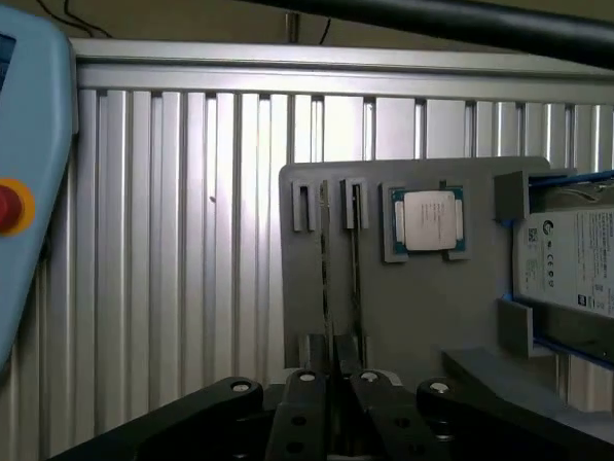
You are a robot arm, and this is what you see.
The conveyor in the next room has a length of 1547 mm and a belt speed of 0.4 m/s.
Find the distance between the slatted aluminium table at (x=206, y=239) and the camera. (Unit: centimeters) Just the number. 30.1
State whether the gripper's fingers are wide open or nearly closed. Nearly closed
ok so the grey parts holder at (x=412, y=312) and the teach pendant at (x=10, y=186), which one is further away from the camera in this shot grey parts holder
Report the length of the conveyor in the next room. The conveyor in the next room is 1547 mm long.
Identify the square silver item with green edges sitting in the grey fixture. It is a computer processor chip.
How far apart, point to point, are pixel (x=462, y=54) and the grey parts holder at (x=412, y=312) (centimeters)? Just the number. 20.2
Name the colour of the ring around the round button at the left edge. Yellow-orange
